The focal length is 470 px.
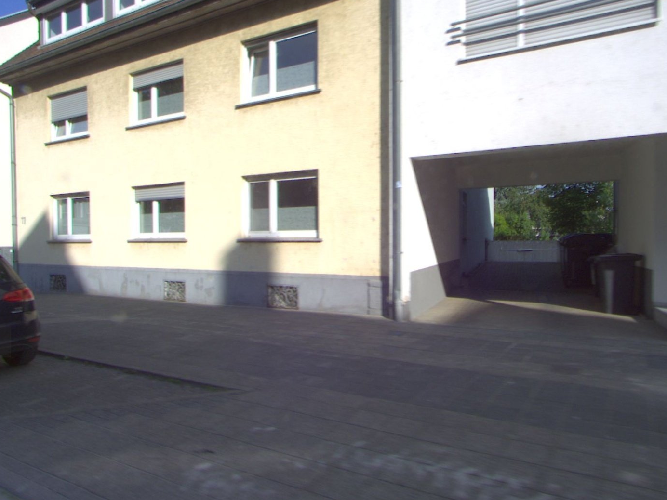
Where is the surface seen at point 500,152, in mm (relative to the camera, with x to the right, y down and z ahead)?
(2559, -1443, 7143)

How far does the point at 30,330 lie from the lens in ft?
18.8

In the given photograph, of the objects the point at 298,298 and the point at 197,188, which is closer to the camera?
the point at 298,298

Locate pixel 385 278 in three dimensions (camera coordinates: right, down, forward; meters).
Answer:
(0.93, 0.49, 8.36)

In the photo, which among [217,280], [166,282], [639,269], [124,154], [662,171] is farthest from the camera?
[124,154]

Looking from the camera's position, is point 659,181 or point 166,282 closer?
point 659,181

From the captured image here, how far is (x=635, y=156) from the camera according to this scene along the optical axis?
9.11m

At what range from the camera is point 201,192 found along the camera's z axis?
1083 centimetres

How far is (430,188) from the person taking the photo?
9279 mm

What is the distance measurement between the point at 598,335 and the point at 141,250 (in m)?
10.2

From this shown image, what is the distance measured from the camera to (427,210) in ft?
29.5

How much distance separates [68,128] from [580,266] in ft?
48.4

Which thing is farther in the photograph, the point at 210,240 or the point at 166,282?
the point at 166,282

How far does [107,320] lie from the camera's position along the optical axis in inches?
346

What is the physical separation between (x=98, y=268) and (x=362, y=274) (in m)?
8.11

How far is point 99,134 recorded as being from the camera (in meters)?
12.9

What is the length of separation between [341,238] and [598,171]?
6.47m

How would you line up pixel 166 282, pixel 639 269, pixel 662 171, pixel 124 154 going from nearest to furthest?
pixel 662 171, pixel 639 269, pixel 166 282, pixel 124 154

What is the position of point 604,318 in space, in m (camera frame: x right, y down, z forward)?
(4.64, 1.13, 7.89)

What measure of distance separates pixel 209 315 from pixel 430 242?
447 centimetres

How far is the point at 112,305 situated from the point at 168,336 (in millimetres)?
4184

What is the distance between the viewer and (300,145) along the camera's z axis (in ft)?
30.4

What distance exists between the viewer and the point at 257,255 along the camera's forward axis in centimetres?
998
